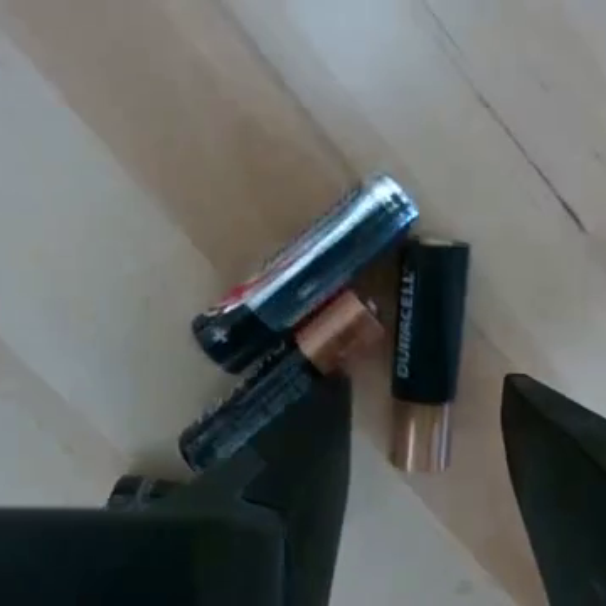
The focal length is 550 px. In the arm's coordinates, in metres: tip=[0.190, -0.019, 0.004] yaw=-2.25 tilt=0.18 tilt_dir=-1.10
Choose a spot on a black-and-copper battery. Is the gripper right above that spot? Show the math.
Black-and-copper battery: pixel (435, 258)
Spot straight below the gripper: (423, 398)
Gap right in the picture ≈ 0.002 m
Gap up in the picture ≈ 0.028 m
Picture right, in the arm's axes = (cos(yaw), sin(yaw)) = (cos(-2.25), sin(-2.25)) = (-0.628, -0.778)
Picture up, in the arm's axes = (-sin(yaw), cos(yaw)) = (0.778, -0.628)
Move = gap right * picture right + gap up * picture up = 0.002 * (-0.628, -0.778) + 0.028 * (0.778, -0.628) = (0.021, -0.019) m
New position = tip + move = (0.190, -0.019) + (0.021, -0.019) = (0.211, -0.038) m
Distance to move = sqrt(0.021^2 + (-0.019)^2) = 0.028 m
Lined up (within 0.02 m)? 0.028 >= 0.02, so no
